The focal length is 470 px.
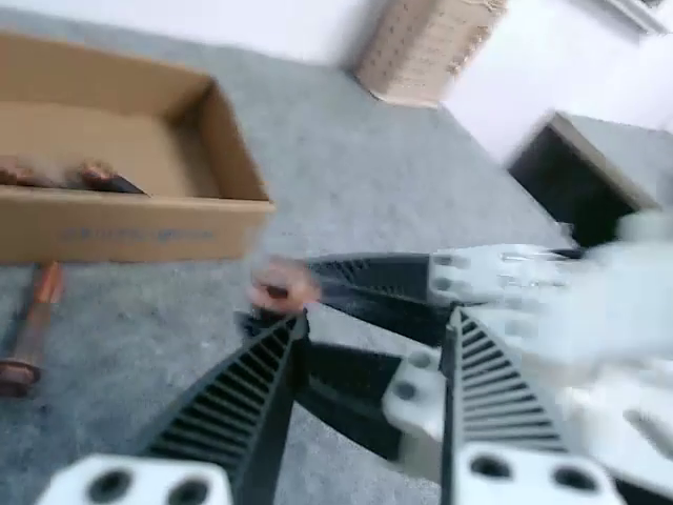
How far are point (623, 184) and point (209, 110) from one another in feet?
3.16

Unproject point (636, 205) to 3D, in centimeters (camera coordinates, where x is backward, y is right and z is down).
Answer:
(-100.0, 63.2, -10.0)

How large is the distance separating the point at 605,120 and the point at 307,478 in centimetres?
138.3

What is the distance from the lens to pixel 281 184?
39.9 centimetres

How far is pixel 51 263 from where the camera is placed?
0.826ft

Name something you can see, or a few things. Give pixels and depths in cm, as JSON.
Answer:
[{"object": "bolt", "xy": [31, 331], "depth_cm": 22.5}]

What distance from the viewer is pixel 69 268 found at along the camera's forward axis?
25.6 cm

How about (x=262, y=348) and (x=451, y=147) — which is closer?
(x=262, y=348)

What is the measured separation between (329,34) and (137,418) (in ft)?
1.72

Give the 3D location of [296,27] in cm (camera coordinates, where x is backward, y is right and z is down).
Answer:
(-56.7, -4.7, -26.8)

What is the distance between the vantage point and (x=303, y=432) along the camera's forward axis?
26.0 cm

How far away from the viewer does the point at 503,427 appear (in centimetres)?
8.5

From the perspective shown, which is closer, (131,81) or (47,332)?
(47,332)

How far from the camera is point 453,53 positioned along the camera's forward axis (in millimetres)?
654

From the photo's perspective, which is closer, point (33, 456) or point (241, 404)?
point (241, 404)

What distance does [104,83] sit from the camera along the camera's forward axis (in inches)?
13.37

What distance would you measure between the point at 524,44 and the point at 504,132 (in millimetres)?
239

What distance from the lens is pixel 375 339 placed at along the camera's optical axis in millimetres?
337
